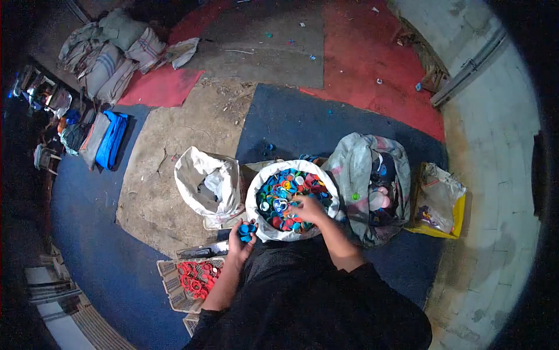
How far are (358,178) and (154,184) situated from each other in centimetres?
173.0

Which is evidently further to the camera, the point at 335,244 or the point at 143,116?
the point at 143,116

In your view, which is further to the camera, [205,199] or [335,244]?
[205,199]

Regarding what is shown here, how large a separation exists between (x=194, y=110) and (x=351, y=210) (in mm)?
1615

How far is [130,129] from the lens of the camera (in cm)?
149.7

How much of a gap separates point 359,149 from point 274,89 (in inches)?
46.27

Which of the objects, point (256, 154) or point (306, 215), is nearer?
point (306, 215)

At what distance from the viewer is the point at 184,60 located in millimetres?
1607

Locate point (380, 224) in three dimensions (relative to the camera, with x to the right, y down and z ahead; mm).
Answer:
(516, 231, 727)

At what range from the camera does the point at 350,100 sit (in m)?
1.561

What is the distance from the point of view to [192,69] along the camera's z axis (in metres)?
1.666

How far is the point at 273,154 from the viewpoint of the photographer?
1.510m

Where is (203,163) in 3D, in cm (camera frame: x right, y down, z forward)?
(-31.8, -5.8, 77.1)

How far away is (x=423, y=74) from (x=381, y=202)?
2.518 m

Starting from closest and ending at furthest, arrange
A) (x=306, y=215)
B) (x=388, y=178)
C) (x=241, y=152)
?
(x=306, y=215) < (x=388, y=178) < (x=241, y=152)

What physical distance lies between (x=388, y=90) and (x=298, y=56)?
1145 millimetres

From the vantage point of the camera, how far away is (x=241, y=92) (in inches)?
63.02

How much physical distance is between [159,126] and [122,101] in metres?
0.914

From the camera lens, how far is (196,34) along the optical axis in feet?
5.678

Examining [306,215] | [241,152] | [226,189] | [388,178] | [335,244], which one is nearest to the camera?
[335,244]

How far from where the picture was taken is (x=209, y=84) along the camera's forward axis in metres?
1.619

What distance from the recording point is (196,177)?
0.861m

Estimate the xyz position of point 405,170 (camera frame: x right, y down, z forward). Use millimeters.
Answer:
(704, -28, 766)
